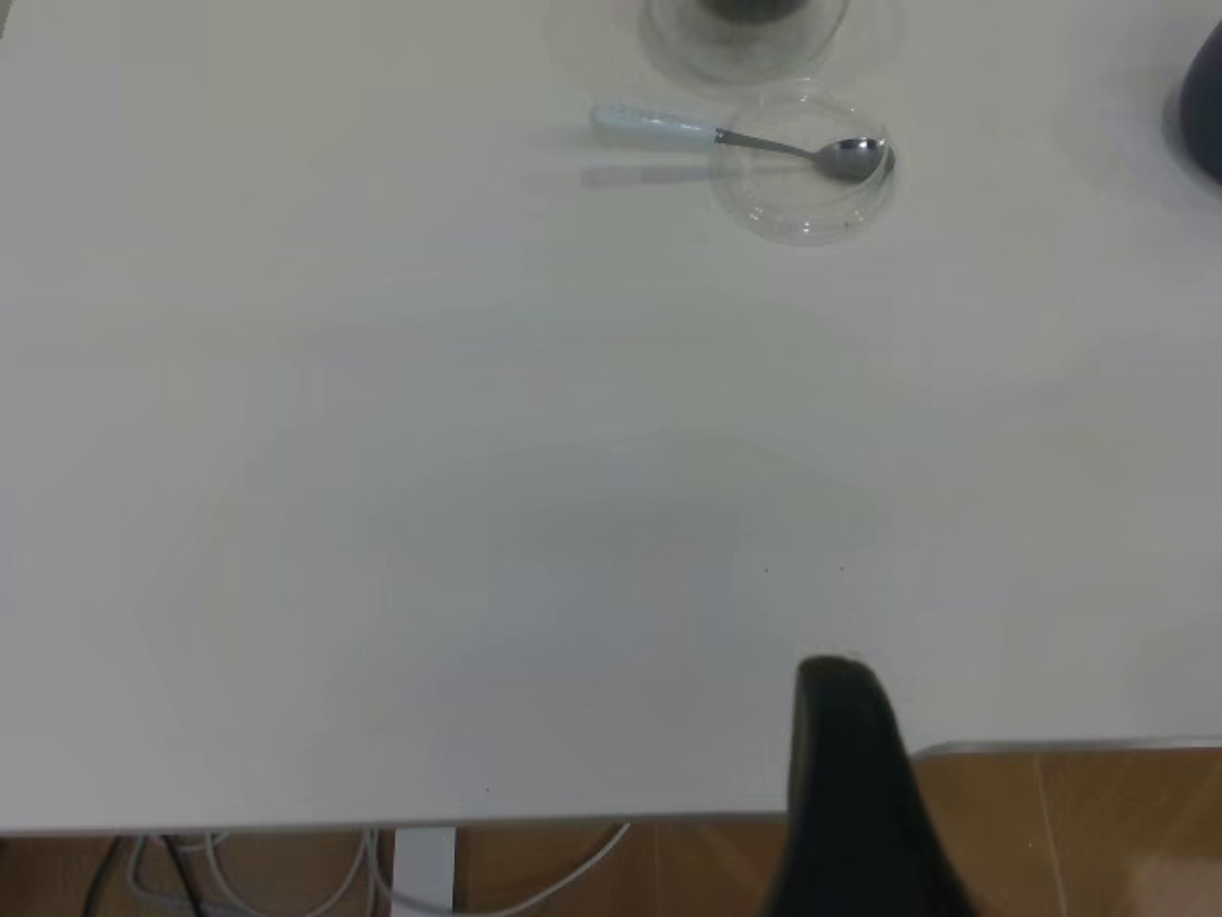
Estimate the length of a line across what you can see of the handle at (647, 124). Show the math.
True span: about 6.4 cm
Edges: (591, 113), (714, 137)
Span in the image = sqrt((714 - 591)^2 + (137 - 113)^2) = 125 px
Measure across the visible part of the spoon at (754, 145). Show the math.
True span: about 14.3 cm
Edges: (597, 124), (881, 162)
Span in the image = sqrt((881 - 597)^2 + (162 - 124)^2) = 287 px
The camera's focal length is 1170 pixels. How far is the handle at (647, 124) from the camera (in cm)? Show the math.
Distance from the camera = focal length * true span / span in the image = 1170 * 6.4 / 125 = 59.9 cm
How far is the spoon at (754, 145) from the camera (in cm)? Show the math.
Distance from the camera = focal length * true span / span in the image = 1170 * 14.3 / 287 = 58.3 cm
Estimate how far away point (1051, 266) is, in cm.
55.8
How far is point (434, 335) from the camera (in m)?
0.546
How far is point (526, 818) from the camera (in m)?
0.459
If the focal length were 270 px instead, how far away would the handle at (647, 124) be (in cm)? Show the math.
Distance from the camera = focal length * true span / span in the image = 270 * 6.4 / 125 = 13.8 cm
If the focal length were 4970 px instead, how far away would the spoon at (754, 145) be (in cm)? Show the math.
Distance from the camera = focal length * true span / span in the image = 4970 * 14.3 / 287 = 247.6 cm
